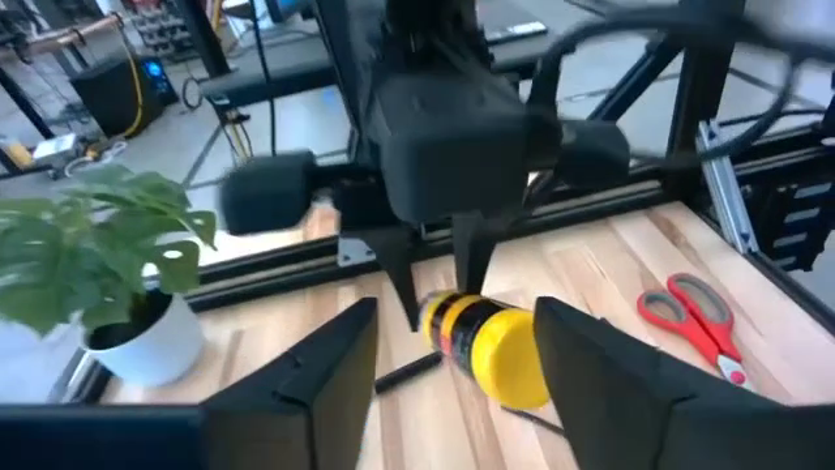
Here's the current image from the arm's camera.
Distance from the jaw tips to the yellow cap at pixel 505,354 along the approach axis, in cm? roughly 3.0 cm
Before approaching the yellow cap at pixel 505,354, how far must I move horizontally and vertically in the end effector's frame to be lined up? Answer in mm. right 19 mm, down 34 mm
